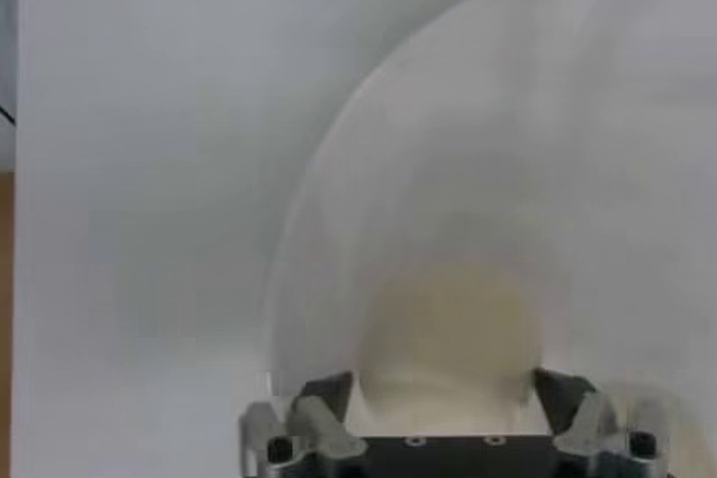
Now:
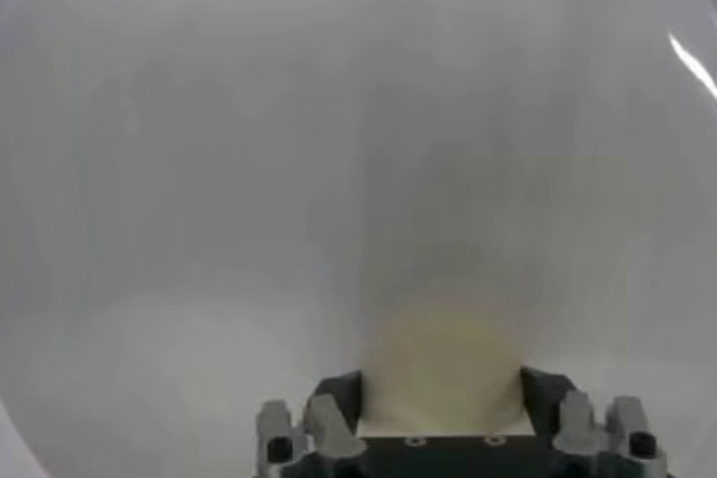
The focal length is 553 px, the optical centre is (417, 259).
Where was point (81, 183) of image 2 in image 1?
[351, 294]
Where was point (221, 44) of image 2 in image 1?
[465, 173]
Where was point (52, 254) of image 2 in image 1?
[329, 356]
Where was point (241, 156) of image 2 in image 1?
[476, 267]
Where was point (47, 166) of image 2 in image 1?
[329, 282]
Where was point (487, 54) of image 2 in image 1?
[683, 173]
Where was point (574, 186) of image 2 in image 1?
out of view
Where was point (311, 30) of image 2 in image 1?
[537, 159]
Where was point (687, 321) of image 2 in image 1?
out of view
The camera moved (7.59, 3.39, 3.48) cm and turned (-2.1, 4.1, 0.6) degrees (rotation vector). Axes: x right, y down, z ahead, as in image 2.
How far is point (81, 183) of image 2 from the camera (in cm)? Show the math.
Match in image 1: (351, 294)
Lens distortion: small
Without the rotation = (351, 294) rotated by (2.1, -4.1, -0.6) degrees = (311, 275)
Disparity in x = 311 - 81 = 230 px
Pixels from centre = 311 - 417 = -106 px
Depth = (focal length · move right - pixels from centre · move ahead) / disparity = (553 · 7.59 - (-106) · 3.48) / 230 = (4197.27 - (-368.88)) / 230 = 4566.15 / 230 = 19.9 cm
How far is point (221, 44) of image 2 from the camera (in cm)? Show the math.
Match in image 1: (465, 173)
Lens distortion: small
Without the rotation = (465, 173) rotated by (2.1, -4.1, -0.6) degrees = (424, 152)
Disparity in x = 424 - 221 = 203 px
Pixels from centre = 424 - 417 = 7 px
Depth = (focal length · move right - pixels from centre · move ahead) / disparity = (553 · 7.59 - 7 · 3.48) / 203 = (4197.27 - 24.36) / 203 = 4172.91 / 203 = 20.6 cm
